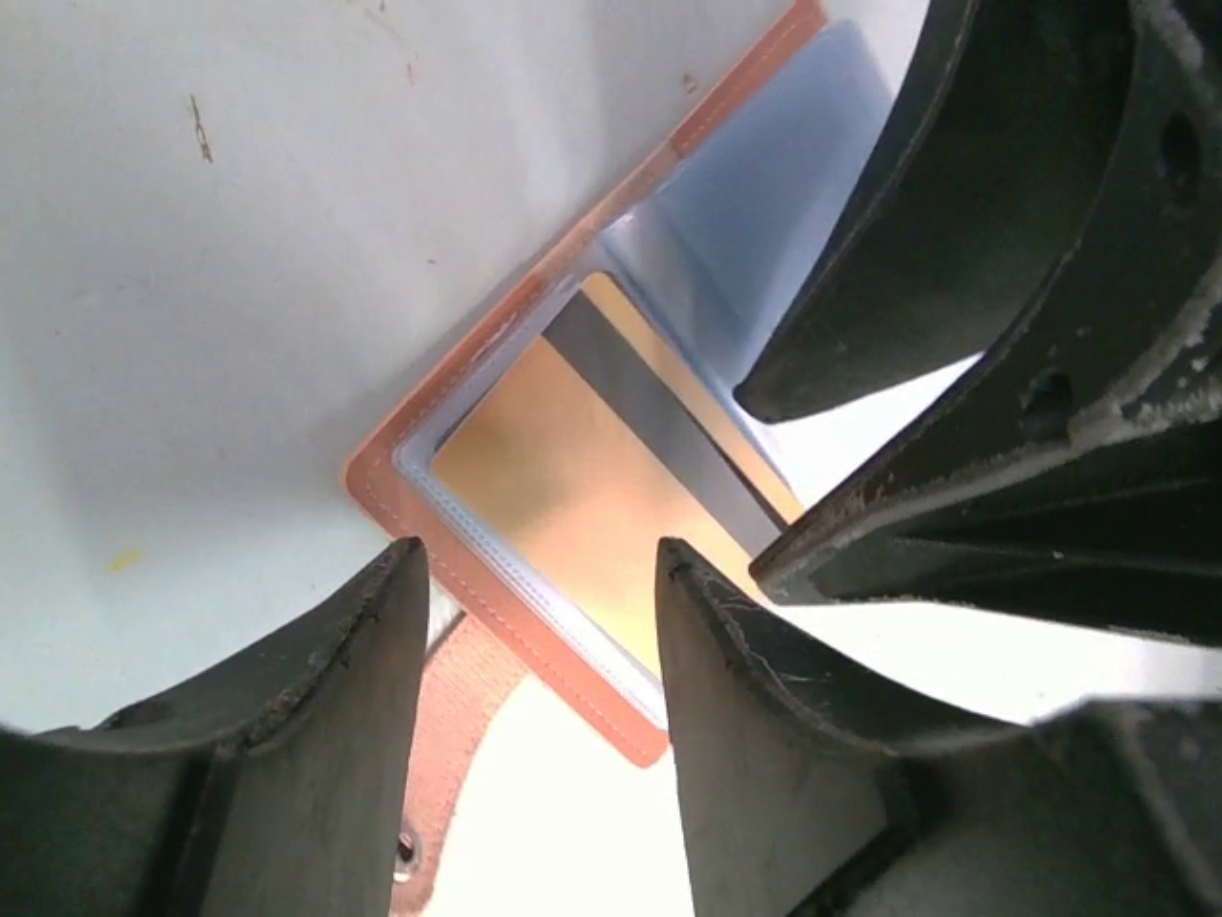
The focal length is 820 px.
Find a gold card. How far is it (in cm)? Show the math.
Location: (596, 459)
Opposite edges: (540, 576), (710, 394)
Size in the image = sqrt((710 - 540)^2 + (576 - 394)^2) = 249 px
Real size ≈ 5.6 cm
Distance from the camera = focal length * real size / size in the image = 820 * 5.6 / 249 = 18.4 cm
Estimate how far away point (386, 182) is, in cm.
15.4
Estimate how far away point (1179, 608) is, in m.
0.12
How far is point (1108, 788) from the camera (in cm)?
3.4
